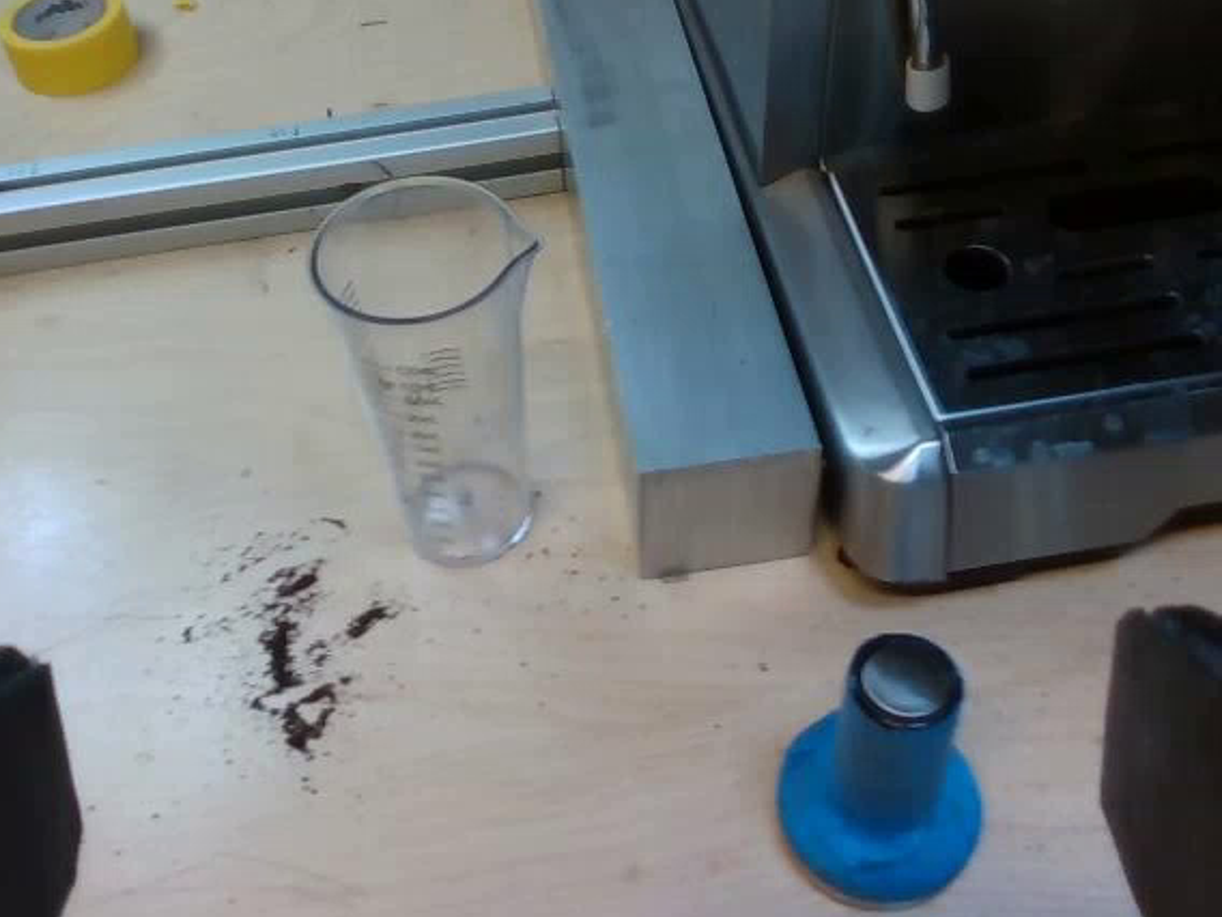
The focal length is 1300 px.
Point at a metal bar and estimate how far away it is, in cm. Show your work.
Location: (683, 319)
Edge pixels: (586, 235), (741, 206)
Span in the image = √((741 − 586)² + (235 − 206)²) = 158 px
Real span ≈ 5.0 cm
Depth = focal length × real span ÷ span in the image = 1300 × 5.0 ÷ 158 = 41.1 cm
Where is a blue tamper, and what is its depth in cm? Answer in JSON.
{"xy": [878, 771], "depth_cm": 29.6}
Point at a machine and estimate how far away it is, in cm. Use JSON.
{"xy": [1016, 319], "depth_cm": 37.1}
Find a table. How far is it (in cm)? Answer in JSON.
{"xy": [61, 491], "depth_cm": 43.5}
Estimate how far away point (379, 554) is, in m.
0.408
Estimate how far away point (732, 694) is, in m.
0.368
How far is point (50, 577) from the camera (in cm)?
41.3
